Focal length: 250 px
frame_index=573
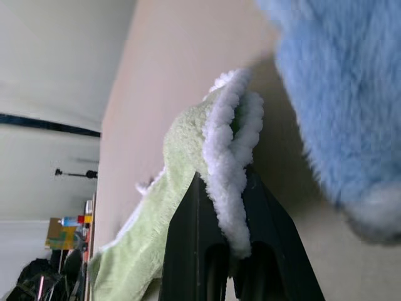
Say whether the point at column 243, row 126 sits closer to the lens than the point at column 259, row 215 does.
No.
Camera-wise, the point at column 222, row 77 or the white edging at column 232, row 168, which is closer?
The white edging at column 232, row 168 sits closer.
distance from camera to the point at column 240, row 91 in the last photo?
Somewhere near 96 mm.
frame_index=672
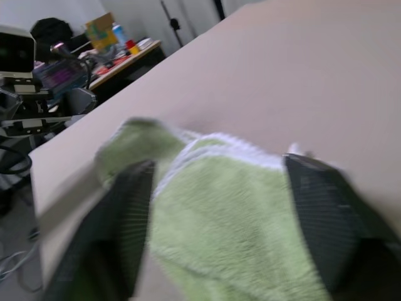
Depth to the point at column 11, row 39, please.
Around 245 mm.
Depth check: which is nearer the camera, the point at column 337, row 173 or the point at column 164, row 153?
Closer: the point at column 337, row 173
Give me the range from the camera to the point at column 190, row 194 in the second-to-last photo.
About 69 mm from the camera.
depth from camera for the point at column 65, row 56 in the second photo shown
Somewhere near 307 mm.
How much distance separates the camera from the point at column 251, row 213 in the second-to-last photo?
Around 64 mm.
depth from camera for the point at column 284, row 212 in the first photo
Looks like 66 mm.
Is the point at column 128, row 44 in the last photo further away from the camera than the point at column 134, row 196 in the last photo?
Yes.
